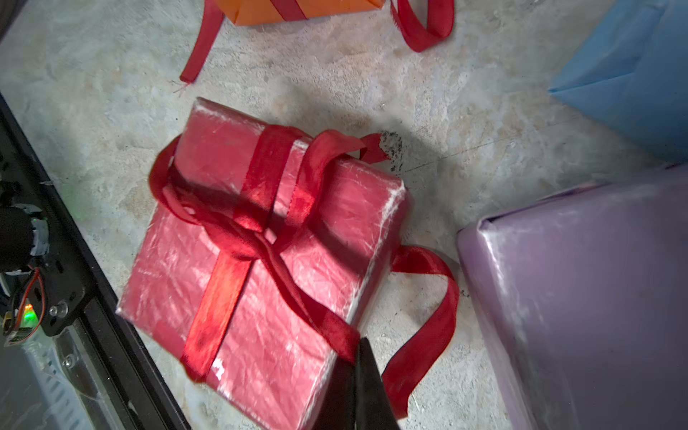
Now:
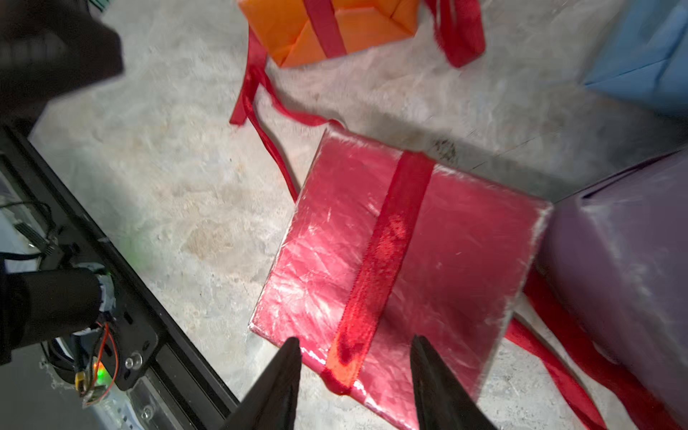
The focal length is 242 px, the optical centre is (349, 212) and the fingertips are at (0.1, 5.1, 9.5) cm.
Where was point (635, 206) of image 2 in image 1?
[533, 239]
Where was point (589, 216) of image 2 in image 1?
[486, 243]
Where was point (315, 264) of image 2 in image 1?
[177, 249]
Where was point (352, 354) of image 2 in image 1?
[207, 341]
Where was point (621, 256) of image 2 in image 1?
[507, 293]
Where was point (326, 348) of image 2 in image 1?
[185, 334]
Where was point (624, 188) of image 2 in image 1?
[529, 217]
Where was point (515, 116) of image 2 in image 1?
[471, 117]
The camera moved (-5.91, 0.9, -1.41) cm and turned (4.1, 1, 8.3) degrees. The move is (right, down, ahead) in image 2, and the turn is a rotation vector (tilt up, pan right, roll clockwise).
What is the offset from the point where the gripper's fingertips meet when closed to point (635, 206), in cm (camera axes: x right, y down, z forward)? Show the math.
Same point in image 1: (533, 239)
Lens distortion: small
With the camera's turn undone = (533, 239) rotated by (-4.1, -1, -8.3) degrees = (531, 230)
Disparity in x = 531 - 635 = -104 px
Pixels from centre = 531 - 349 = 182 px
Depth = (focal length * move right - pixels from centre * move ahead) / disparity = (242 * (-5.91) - 182 * (-1.41)) / (-104) = (-1430.22 - (-256.62)) / (-104) = -1173.6 / (-104) = 11.3 cm
Right of the camera = (x - centre x) * depth / focal length = (635 - 349) * 11.3 / 242 = 13.4 cm
Down from the camera = (y - centre y) * depth / focal length = (206 - 212) * 11.3 / 242 = -0.3 cm
From the fingertips = (right, down, depth) - fingertips = (13.4, -0.3, 11.3) - (0.1, 5.1, 9.5) = (13.3, -5.4, 1.8) cm
Between the fingers? no
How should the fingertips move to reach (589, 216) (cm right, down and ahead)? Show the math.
Same point in image 1: (486, 243)
Lens distortion: small
With the camera's turn undone = (486, 243) rotated by (-4.1, -1, -8.3) degrees = (486, 240)
Disparity in x = 486 - 589 = -103 px
Pixels from centre = 486 - 349 = 137 px
Depth = (focal length * move right - pixels from centre * move ahead) / disparity = (242 * (-5.91) - 137 * (-1.41)) / (-103) = (-1430.22 - (-193.17)) / (-103) = -1237.05 / (-103) = 12.0 cm
Right of the camera = (x - centre x) * depth / focal length = (589 - 349) * 12.0 / 242 = 11.9 cm
Down from the camera = (y - centre y) * depth / focal length = (216 - 212) * 12.0 / 242 = 0.2 cm
From the fingertips = (right, down, depth) - fingertips = (11.9, 0.2, 12.0) - (0.1, 5.1, 9.5) = (11.8, -4.9, 2.5) cm
Between the fingers? no
